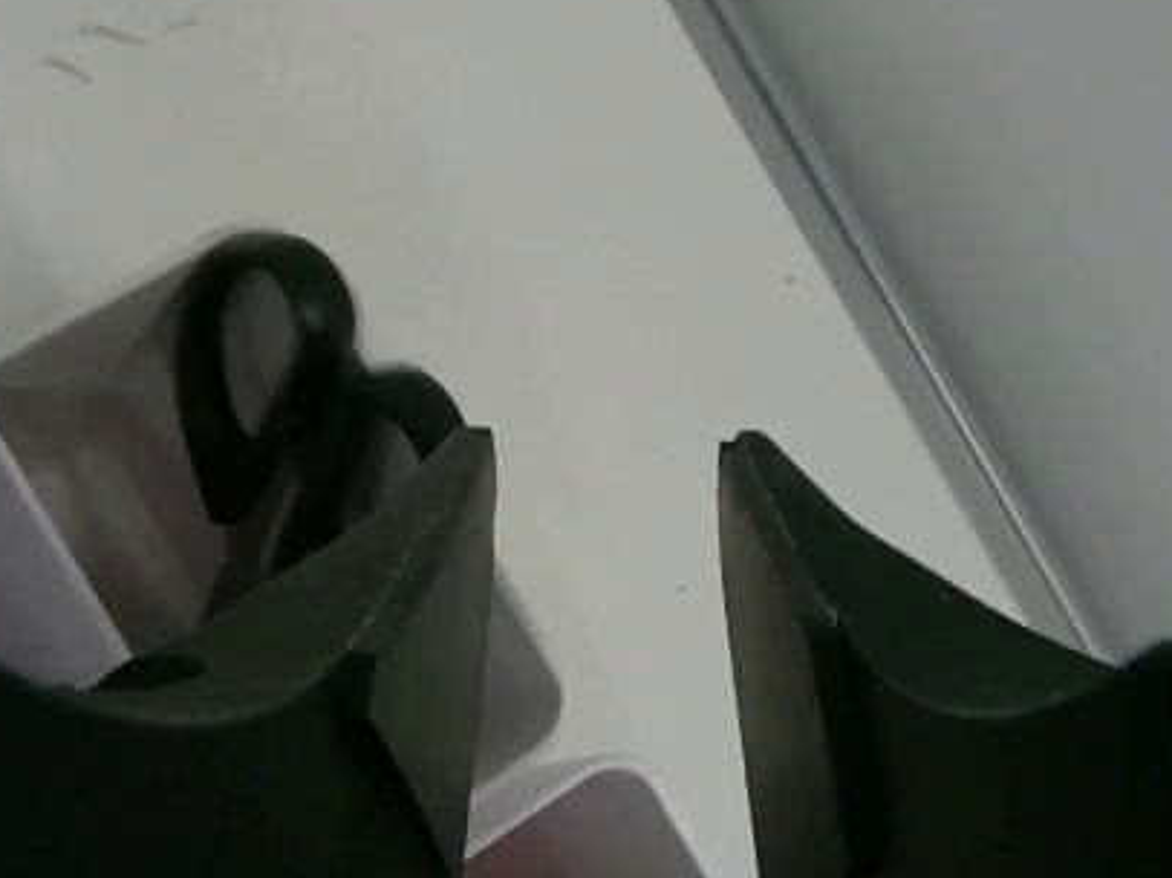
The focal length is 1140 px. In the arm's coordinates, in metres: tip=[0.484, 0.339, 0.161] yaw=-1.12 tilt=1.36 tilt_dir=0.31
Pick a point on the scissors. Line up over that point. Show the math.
Scissors: at (281, 480)
Spot straight below the gripper: (225, 645)
Error right in the picture ≈ -0.023 m (measured in the arm's xy plane; from this camera angle, the point appears right of the landing spot)
Error up in the picture ≈ 0.009 m
Picture right, in the arm's axes = (cos(yaw), sin(yaw)) = (cos(-1.12), sin(-1.12)) = (0.436, -0.900)
Picture up, in the arm's axes = (-sin(yaw), cos(yaw)) = (0.900, 0.436)
Move = error right · picture right + error up · picture up = -0.023 · (0.436, -0.900) + 0.009 · (0.900, 0.436) = (-0.002, 0.025) m
Goal = tip + move = (0.484, 0.339) + (-0.002, 0.025) = (0.482, 0.364) m
Distance to move = √((-0.002)² + 0.025²) = 0.025 m
Lined up to begin with (within 0.02 m)? 0.025 ≥ 0.02, so no
